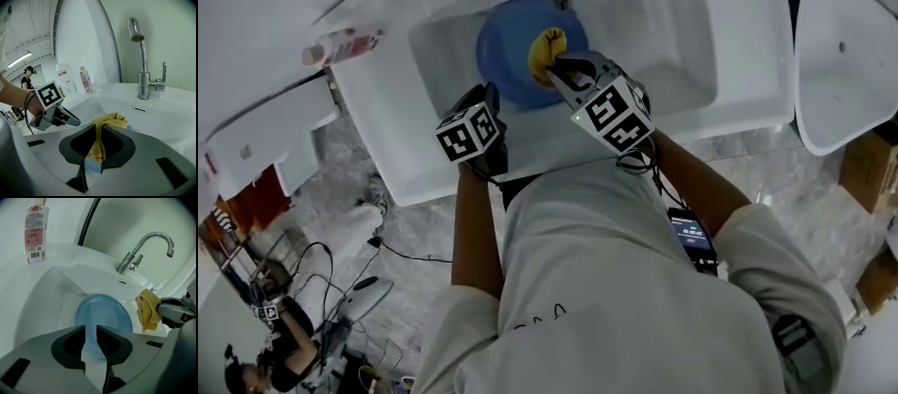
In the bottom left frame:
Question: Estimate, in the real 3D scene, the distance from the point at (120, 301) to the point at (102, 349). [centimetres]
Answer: 31 centimetres

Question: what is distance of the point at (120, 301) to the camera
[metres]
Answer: 0.35 metres

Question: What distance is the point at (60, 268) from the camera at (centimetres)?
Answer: 15 centimetres

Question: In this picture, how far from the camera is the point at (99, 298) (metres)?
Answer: 0.26 metres

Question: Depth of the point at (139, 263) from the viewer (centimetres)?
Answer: 26 centimetres

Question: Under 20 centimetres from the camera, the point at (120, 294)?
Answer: no

